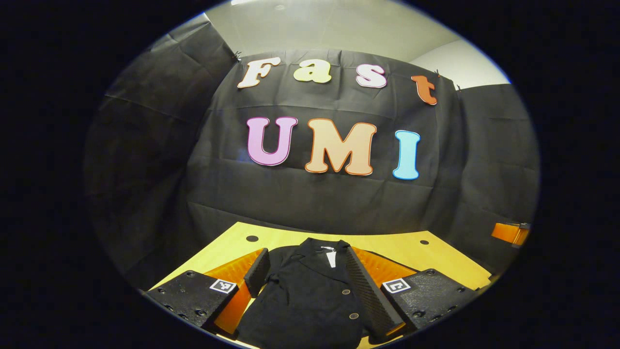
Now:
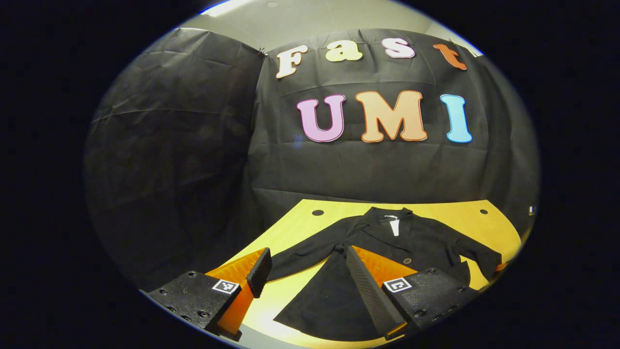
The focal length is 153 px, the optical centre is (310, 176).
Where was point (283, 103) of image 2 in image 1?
[234, 116]
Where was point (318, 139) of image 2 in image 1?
[260, 162]
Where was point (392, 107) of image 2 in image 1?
[343, 139]
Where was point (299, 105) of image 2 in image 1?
[249, 122]
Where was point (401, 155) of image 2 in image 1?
[343, 188]
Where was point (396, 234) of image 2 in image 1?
[333, 266]
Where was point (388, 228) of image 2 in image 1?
[325, 259]
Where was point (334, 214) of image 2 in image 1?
[269, 241]
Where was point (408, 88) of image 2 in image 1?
[364, 121]
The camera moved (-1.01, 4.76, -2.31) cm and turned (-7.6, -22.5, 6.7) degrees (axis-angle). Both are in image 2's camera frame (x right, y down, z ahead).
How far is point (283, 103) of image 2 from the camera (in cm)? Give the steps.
Match in image 1: (234, 116)
Lens distortion: too large to triangulate
Estimated depth ~ 88.6 cm
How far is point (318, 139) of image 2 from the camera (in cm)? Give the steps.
Match in image 1: (260, 162)
Lens distortion: small
Corrected for the turn = (260, 162) rotated by (7.6, 22.5, -6.7) degrees = (319, 144)
Disparity in y = 144 - 139 = 5 px, too small to triangulate
Estimated depth ~ 82.8 cm
